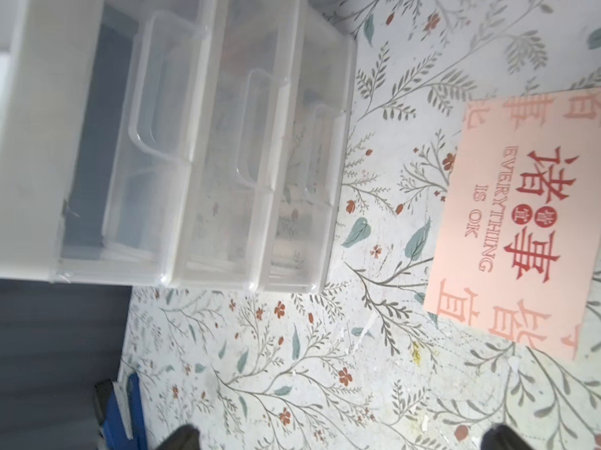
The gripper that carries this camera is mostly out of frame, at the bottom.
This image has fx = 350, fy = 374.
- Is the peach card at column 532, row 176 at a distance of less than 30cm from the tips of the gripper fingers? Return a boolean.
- True
